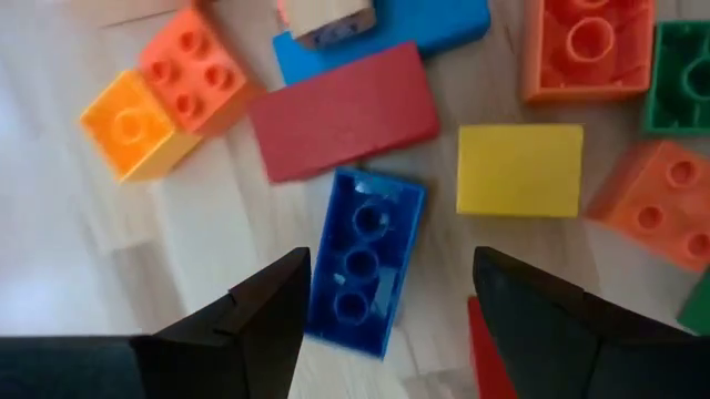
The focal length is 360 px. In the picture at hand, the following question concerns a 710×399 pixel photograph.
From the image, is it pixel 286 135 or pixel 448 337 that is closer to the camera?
pixel 286 135

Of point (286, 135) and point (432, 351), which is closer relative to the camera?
point (286, 135)

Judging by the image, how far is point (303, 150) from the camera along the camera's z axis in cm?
11.9

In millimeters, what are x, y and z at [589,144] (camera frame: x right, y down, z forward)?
(85, -21, 131)

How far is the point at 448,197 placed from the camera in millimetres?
142

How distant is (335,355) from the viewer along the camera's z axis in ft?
0.512

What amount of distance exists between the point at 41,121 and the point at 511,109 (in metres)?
0.213

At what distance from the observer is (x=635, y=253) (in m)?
0.132

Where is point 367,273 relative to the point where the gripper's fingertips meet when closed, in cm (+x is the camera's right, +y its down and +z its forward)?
(-0.7, 0.6, 1.9)

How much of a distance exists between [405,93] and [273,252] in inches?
3.46

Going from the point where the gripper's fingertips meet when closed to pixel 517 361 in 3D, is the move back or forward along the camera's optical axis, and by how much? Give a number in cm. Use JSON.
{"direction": "back", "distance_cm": 2.7}

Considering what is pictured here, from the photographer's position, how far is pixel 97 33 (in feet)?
0.528

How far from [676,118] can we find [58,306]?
269 millimetres

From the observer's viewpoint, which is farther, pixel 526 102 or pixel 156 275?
pixel 156 275

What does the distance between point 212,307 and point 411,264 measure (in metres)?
0.093

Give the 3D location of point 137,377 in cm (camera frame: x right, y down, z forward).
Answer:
(-2.3, 1.8, 3.6)

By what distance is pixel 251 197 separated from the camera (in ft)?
0.511

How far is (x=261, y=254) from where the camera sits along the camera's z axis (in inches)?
6.20

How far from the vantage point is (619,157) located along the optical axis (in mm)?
130

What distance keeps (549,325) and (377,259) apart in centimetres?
6.4

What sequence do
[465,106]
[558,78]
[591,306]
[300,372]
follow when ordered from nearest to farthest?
[591,306], [558,78], [465,106], [300,372]

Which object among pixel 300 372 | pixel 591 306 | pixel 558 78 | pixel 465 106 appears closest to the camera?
pixel 591 306

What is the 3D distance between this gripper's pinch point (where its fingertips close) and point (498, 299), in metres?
0.032

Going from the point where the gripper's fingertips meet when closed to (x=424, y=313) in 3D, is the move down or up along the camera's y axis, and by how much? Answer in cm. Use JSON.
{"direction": "down", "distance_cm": 2.6}

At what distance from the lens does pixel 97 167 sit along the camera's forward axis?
0.168 meters

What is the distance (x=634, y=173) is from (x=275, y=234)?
13.3cm

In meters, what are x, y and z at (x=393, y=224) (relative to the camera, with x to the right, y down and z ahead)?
(0.012, 0.008, 0.125)
